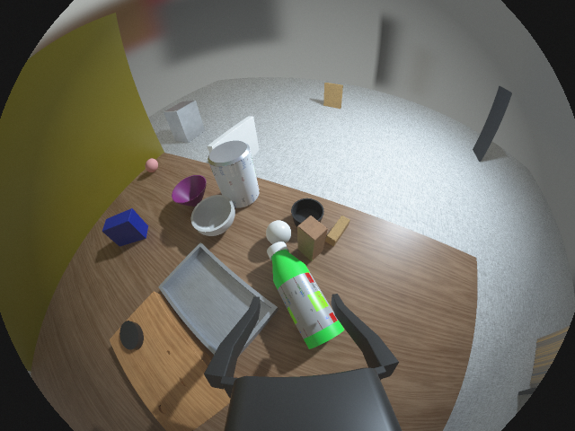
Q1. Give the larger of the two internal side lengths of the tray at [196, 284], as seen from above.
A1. 15 centimeters

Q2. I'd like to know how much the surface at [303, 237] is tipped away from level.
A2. 89 degrees

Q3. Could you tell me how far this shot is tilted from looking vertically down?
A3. 37 degrees

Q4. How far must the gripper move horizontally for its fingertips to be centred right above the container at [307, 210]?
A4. 16 centimeters

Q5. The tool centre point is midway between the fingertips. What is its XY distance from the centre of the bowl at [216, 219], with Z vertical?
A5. 21 centimeters

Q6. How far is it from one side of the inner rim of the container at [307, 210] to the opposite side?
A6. 5 centimeters

